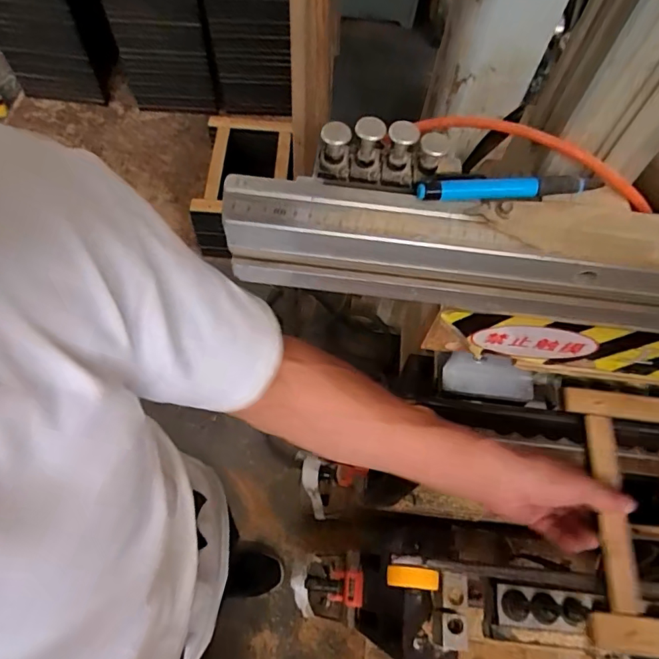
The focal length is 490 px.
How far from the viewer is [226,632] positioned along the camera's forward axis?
50.83 inches

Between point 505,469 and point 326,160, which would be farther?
point 505,469

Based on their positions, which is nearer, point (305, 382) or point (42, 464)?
point (42, 464)

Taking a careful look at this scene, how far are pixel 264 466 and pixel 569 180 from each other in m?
1.30

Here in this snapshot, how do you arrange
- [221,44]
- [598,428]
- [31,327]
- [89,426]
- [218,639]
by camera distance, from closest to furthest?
[31,327] → [89,426] → [598,428] → [221,44] → [218,639]

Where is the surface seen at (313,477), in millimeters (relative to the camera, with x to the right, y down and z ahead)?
(-34, 318, 1044)

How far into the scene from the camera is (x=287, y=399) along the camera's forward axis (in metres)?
0.41

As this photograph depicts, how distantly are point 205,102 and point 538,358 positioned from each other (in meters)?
1.08

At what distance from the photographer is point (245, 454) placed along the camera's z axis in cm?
147.3

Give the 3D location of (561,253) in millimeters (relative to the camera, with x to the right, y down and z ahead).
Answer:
(148, -48, 309)

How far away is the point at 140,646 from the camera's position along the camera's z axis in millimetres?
350

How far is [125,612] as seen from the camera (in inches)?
12.43

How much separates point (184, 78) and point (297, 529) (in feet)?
4.02

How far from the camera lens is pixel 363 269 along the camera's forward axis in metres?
0.35

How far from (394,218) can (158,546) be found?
28.3 centimetres

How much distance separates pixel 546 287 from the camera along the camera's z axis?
34.9 cm

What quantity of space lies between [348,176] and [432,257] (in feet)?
0.26

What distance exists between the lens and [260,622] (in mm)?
1309

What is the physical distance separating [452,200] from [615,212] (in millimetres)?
109

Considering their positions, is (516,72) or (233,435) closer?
(516,72)

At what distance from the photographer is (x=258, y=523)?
4.648 ft

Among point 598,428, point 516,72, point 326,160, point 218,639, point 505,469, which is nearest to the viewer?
point 326,160

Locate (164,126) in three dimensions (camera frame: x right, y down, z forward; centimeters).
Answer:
(-42.7, -52.3, 125.4)
